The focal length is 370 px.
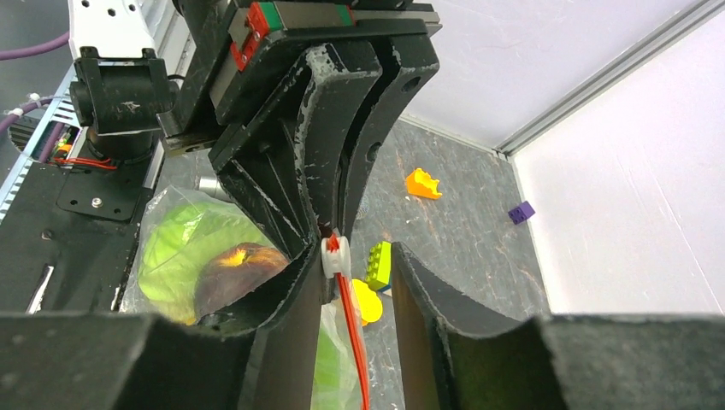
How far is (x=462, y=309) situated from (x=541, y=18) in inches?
28.35

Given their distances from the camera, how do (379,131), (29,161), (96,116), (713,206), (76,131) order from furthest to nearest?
(713,206) > (76,131) > (29,161) > (96,116) > (379,131)

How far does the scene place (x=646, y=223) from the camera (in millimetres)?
624

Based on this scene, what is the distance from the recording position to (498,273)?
26.78 inches

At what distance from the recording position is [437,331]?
0.208 ft

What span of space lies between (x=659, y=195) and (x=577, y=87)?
0.918 ft

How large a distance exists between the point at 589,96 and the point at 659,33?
14.5 cm

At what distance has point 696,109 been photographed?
1.959 feet

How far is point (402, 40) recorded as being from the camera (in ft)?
0.368

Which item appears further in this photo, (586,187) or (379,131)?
(586,187)

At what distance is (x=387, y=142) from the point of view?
0.692 metres

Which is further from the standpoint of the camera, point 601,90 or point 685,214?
point 601,90

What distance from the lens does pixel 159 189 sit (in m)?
0.447

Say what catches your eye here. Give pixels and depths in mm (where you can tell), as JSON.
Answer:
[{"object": "white slider", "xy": [336, 254], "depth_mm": 141}, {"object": "eggplant", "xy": [234, 269]}]

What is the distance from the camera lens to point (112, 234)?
399 millimetres

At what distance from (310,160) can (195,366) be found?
85 millimetres

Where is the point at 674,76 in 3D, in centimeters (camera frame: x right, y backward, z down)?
(54.4, -63.6, -22.6)

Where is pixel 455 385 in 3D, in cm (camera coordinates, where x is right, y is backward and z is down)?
(1.5, -5.7, 2.8)
